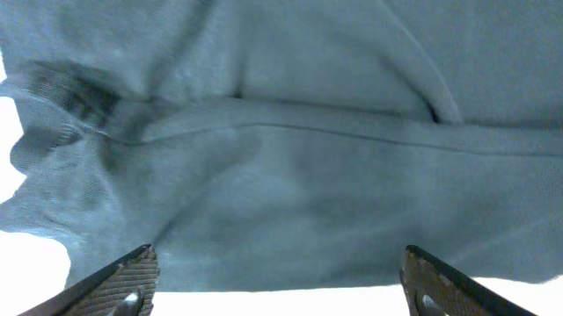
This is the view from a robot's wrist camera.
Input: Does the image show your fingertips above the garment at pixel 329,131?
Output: No.
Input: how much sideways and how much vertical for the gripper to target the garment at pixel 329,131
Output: 2.8 cm right and 1.3 cm up.
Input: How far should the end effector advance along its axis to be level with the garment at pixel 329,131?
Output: 8.6 cm.
